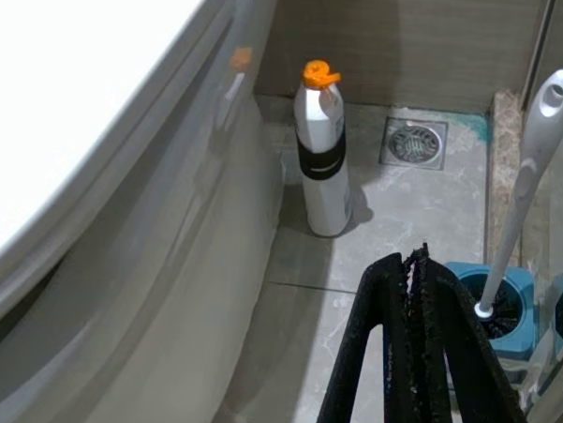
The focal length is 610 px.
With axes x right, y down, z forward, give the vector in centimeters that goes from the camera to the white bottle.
(-3.0, -22.1, 65.6)
